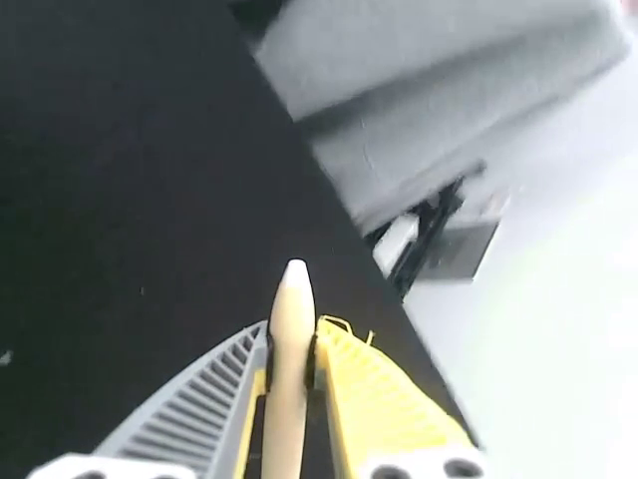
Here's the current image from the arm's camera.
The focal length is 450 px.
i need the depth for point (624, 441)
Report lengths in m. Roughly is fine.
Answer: 0.8 meters.
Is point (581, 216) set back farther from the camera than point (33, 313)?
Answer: Yes.
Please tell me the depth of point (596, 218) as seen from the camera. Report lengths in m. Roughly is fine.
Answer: 1.2 meters.
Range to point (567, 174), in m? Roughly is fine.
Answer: 1.4 meters.
